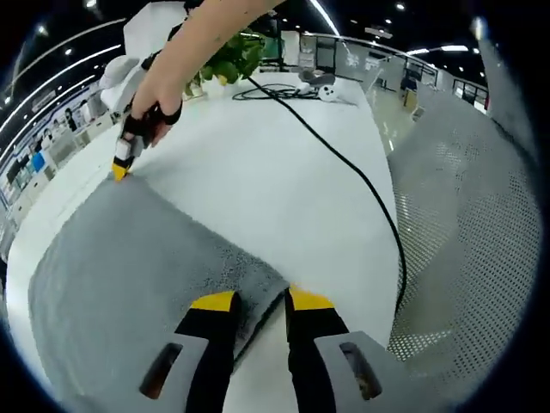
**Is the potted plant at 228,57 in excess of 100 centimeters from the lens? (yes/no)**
No

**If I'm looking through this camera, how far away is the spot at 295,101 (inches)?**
18.8 inches

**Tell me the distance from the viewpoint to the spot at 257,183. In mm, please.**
212 millimeters

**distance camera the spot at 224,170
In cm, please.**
23.5 centimeters

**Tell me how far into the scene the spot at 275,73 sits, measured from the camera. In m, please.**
1.189 meters

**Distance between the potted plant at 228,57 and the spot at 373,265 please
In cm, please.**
69.5 centimeters

